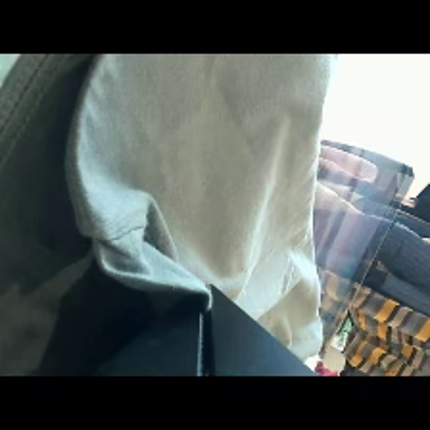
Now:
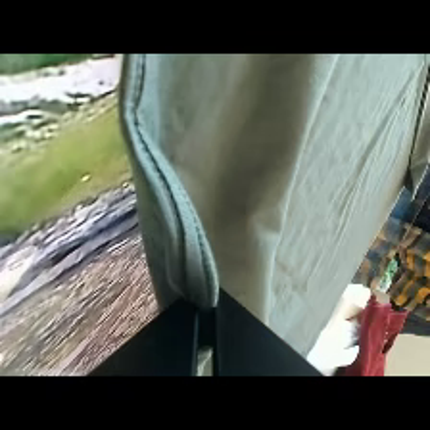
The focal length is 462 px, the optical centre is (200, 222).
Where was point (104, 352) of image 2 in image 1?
out of view
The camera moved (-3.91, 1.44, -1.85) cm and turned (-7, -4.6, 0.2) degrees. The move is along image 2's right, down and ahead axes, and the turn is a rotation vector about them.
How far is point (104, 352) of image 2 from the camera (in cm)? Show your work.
Match in image 1: out of view, so can't triangulate
Estimated depth: about 19.7 cm
